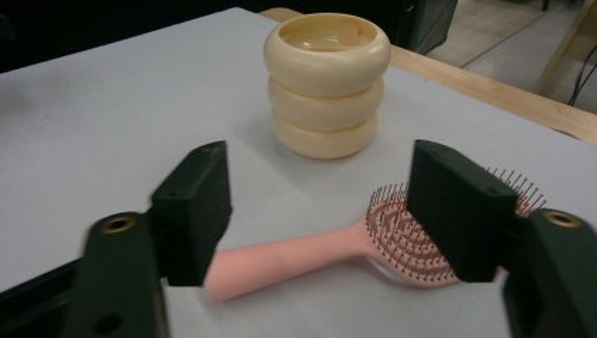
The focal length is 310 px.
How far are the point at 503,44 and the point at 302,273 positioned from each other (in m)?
2.548

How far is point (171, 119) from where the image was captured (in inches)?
13.22

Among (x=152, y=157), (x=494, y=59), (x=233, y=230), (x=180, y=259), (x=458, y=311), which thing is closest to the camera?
(x=180, y=259)

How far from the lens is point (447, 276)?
0.194 metres

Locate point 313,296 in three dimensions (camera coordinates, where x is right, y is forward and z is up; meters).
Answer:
(0.010, 0.195, -0.081)

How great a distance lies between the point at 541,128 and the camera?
310 millimetres

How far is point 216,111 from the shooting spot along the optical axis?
0.344m

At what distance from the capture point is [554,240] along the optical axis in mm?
61

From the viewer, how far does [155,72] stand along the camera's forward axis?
413mm

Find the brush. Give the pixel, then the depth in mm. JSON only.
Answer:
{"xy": [366, 249], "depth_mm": 197}

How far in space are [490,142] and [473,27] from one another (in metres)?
2.583

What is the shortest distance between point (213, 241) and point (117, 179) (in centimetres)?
23.1

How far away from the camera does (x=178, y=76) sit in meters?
0.404

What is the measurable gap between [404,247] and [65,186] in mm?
285

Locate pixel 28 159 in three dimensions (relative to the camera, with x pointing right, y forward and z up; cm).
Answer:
(-25.9, 29.3, 0.9)

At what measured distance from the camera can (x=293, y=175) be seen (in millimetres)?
271

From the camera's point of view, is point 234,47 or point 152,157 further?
point 234,47
